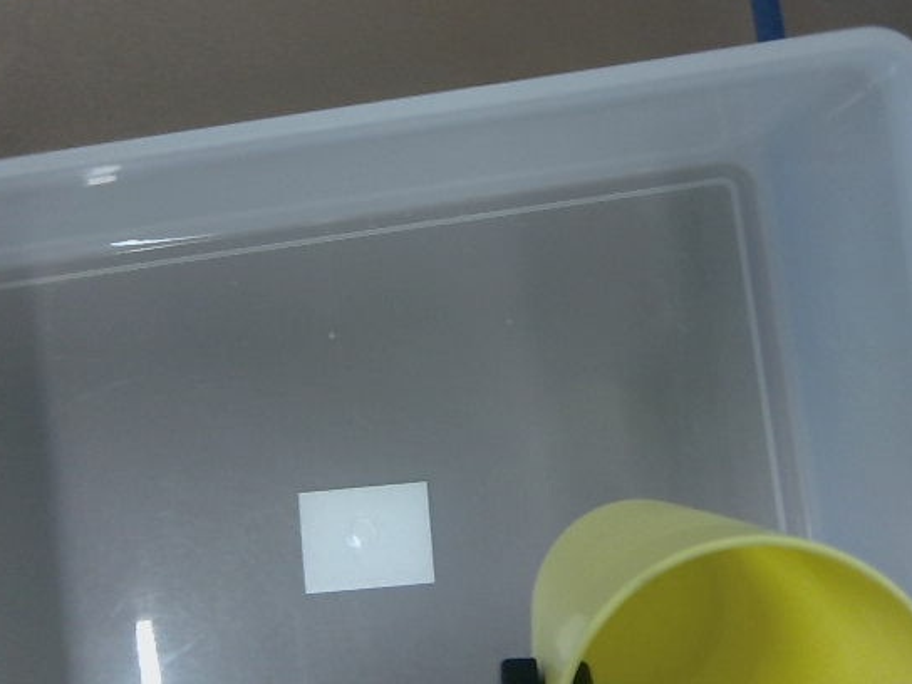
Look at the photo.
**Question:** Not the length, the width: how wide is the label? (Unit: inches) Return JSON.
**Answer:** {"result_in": 1.7}

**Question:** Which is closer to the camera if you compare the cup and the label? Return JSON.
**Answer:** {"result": "cup"}

